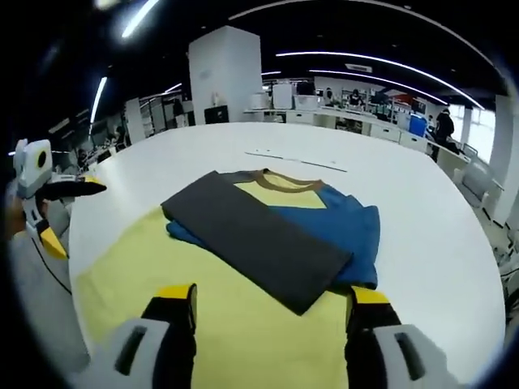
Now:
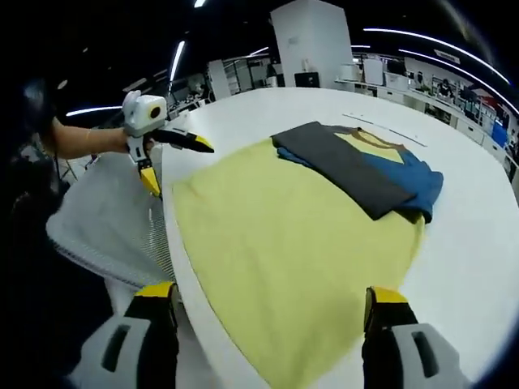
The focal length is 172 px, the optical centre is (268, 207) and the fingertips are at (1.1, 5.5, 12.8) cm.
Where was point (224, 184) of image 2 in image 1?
[118, 282]
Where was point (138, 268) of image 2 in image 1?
out of view
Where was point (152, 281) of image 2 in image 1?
out of view
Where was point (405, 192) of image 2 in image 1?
[336, 255]
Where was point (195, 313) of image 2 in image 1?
out of view
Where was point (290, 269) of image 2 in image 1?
out of view
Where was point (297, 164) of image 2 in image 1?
[191, 246]
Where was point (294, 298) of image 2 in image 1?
out of view
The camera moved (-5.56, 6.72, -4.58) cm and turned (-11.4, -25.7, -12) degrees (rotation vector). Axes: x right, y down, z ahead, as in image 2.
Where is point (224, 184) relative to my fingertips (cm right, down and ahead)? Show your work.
In image 1: (118, 282)
Lens distortion: too large to triangulate
Depth by eye ≈ 28.0 cm
Right of the camera ≈ -7.4 cm
Down from the camera ≈ -3.9 cm
Offset = (right, down, depth) - fingertips = (-7.4, -3.9, 28.0) - (1.1, 5.5, 12.8) = (-8.5, -9.4, 15.2) cm
Is that point where the fingertips would close? no
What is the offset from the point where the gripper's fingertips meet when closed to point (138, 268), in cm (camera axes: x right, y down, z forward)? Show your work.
In image 1: out of view, so can't triangulate
Depth by eye ≈ 13.9 cm
Right of the camera ≈ -14.3 cm
Down from the camera ≈ 6.7 cm
Offset = (right, down, depth) - fingertips = (-14.3, 6.7, 13.9) - (1.1, 5.5, 12.8) = (-15.4, 1.2, 1.1) cm
Is that point where the fingertips would close? no
